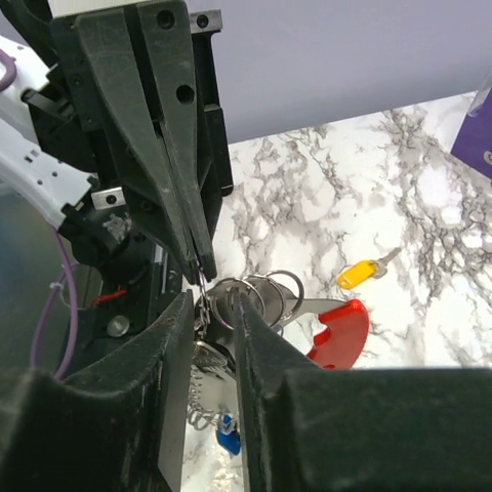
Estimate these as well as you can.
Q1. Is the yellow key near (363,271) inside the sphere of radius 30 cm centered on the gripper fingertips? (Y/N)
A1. N.

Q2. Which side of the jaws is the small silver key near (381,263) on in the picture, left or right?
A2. Right.

